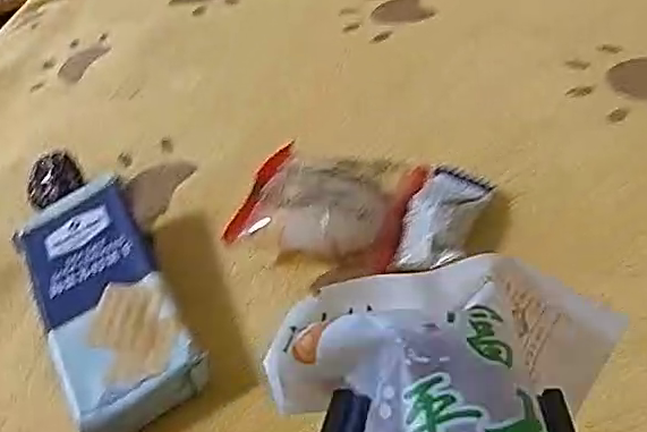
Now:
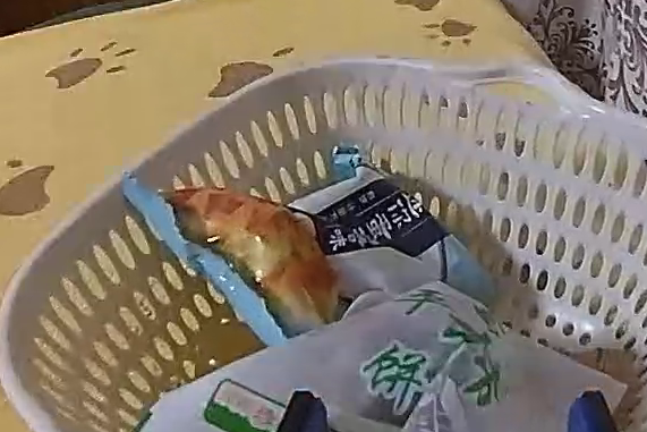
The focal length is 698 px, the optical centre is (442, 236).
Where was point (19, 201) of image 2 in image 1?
[644, 86]
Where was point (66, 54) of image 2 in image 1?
out of view
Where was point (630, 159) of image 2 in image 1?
out of view
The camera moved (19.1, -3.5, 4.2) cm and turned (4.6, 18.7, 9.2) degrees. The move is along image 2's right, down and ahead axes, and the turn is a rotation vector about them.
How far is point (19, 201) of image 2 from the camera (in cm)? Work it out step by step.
Same point in image 1: (644, 86)
Lens distortion: too large to triangulate
Depth by eye ≈ 30.4 cm
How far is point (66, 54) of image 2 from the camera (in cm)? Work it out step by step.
Same point in image 1: out of view, so can't triangulate
Depth by eye ≈ 43.5 cm
